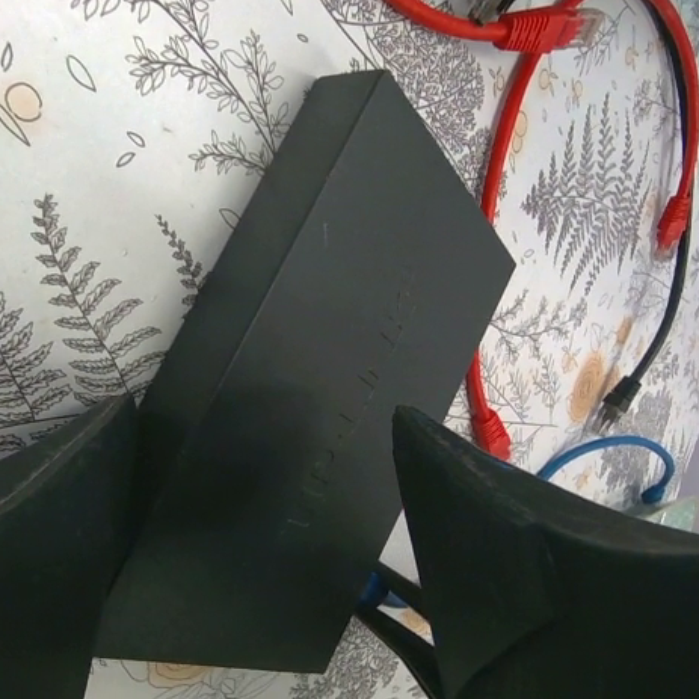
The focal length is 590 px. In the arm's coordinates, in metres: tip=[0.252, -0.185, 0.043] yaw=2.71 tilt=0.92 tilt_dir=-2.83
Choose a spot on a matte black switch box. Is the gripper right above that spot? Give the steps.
Matte black switch box: pixel (346, 304)
Spot straight below the gripper: (263, 418)
Offset right in the image ≈ 0.028 m
Offset up in the image ≈ 0.025 m
Image right, in the arm's axes = (cos(yaw), sin(yaw)) = (cos(2.71), sin(2.71)) = (-0.908, 0.418)
Image up, in the arm's axes = (-sin(yaw), cos(yaw)) = (-0.418, -0.908)
Move = offset right × image right + offset up × image up = 0.028 × (-0.908, 0.418) + 0.025 × (-0.418, -0.908) = (-0.036, -0.011) m
Target = tip + move = (0.252, -0.185) + (-0.036, -0.011) = (0.216, -0.196) m
Length of the move = √((-0.036)² + (-0.011)²) = 0.038 m
Lined up (within 0.02 m)? 0.038 ≥ 0.02, so no
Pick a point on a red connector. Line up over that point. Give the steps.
Red connector: pixel (675, 219)
Spot straight below the gripper: (263, 418)
Offset right in the image ≈ 0.346 m
Offset up in the image ≈ 0.027 m
Image right, in the arm's axes = (cos(yaw), sin(yaw)) = (cos(2.71), sin(2.71)) = (-0.908, 0.418)
Image up, in the arm's axes = (-sin(yaw), cos(yaw)) = (-0.418, -0.908)
Move = offset right × image right + offset up × image up = 0.346 × (-0.908, 0.418) + 0.027 × (-0.418, -0.908) = (-0.325, 0.120) m
Target = tip + move = (0.252, -0.185) + (-0.325, 0.120) = (-0.073, -0.065) m
Length of the move = √((-0.325)² + 0.120²) = 0.346 m
Lined up to begin with (within 0.02 m)? 0.346 ≥ 0.02, so no
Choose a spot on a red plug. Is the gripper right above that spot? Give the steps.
Red plug: pixel (489, 432)
Spot straight below the gripper: (263, 418)
Offset right in the image ≈ 0.156 m
Offset up in the image ≈ -0.060 m
Image right, in the arm's axes = (cos(yaw), sin(yaw)) = (cos(2.71), sin(2.71)) = (-0.908, 0.418)
Image up, in the arm's axes = (-sin(yaw), cos(yaw)) = (-0.418, -0.908)
Move = offset right × image right + offset up × image up = 0.156 × (-0.908, 0.418) + (-0.060) × (-0.418, -0.908) = (-0.117, 0.120) m
Target = tip + move = (0.252, -0.185) + (-0.117, 0.120) = (0.135, -0.065) m
Length of the move = √((-0.117)² + 0.120²) = 0.168 m
Lined up (within 0.02 m)? 0.168 ≥ 0.02, so no
